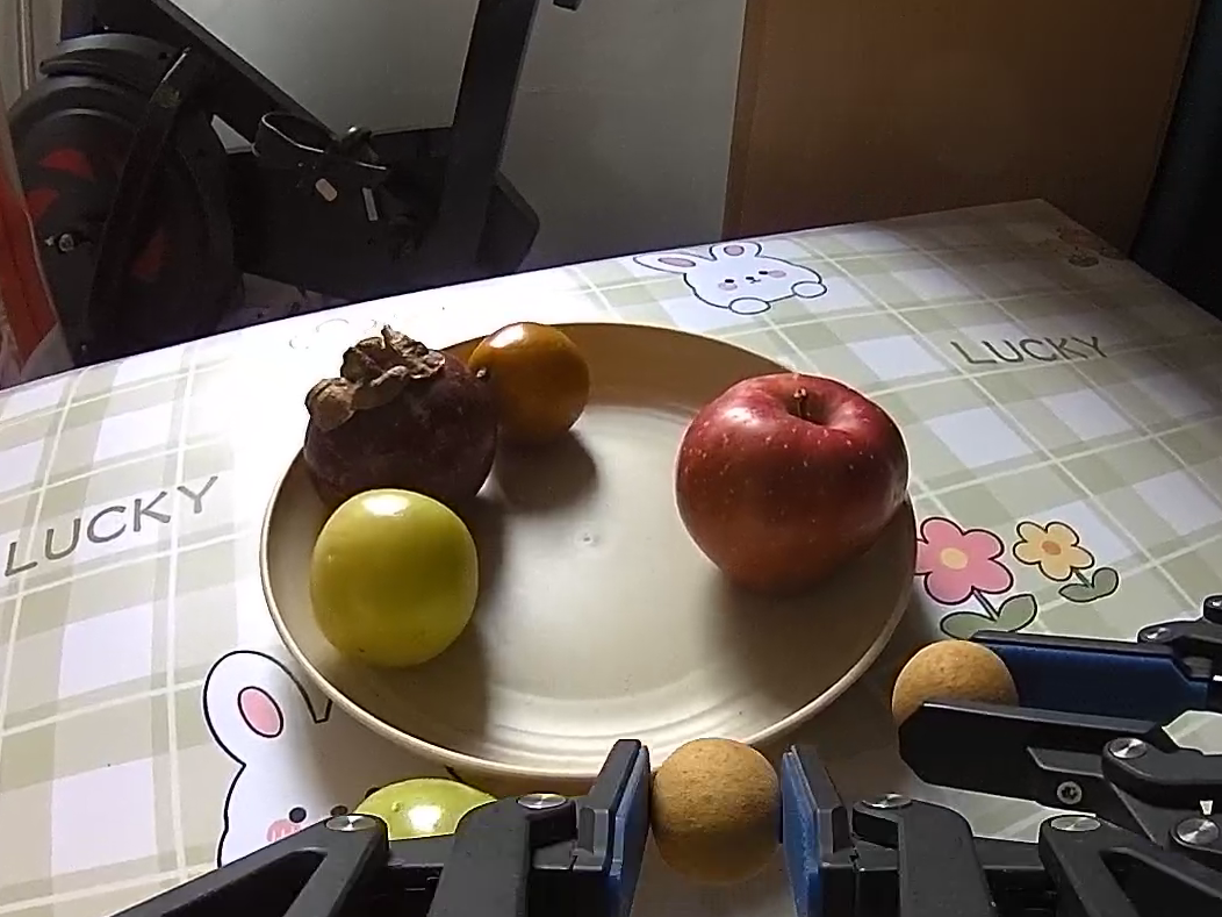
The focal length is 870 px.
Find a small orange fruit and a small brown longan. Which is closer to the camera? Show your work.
Small orange fruit: at (531, 380), depth: about 27.9 cm
Small brown longan: at (713, 810), depth: about 14.5 cm
Comparison: 14.5 < 27.9
Closer: small brown longan
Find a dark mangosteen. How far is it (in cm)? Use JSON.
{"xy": [400, 430], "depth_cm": 23.4}
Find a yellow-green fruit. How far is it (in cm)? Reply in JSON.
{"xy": [394, 578], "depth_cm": 20.8}
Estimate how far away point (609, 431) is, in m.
0.309
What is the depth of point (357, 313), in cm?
38.2
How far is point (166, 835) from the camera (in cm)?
18.8
